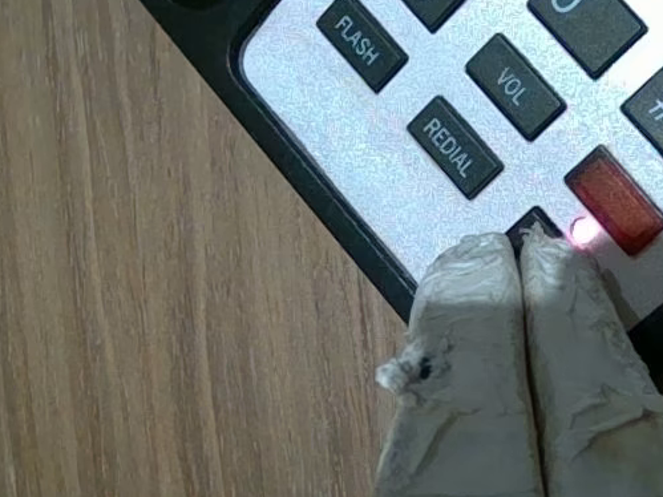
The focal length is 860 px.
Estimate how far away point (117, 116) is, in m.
0.178
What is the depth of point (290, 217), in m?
0.167
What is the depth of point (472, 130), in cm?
12.9
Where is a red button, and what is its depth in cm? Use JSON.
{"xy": [601, 182], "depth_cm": 12.4}
